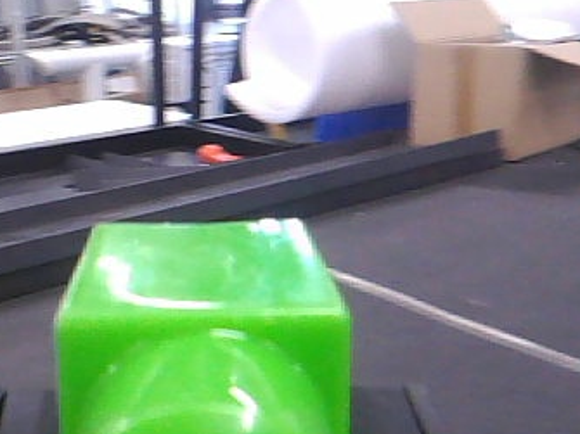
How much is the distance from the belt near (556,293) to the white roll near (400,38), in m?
About 1.062 meters apart.
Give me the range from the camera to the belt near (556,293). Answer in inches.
Depth: 44.3 inches.
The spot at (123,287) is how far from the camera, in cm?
Close to 11.4 centimeters.
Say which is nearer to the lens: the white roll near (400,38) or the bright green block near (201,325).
That would be the bright green block.
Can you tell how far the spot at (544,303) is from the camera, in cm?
109.4 centimeters, roughly.
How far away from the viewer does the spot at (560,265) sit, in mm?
Roughly 1225 millimeters.
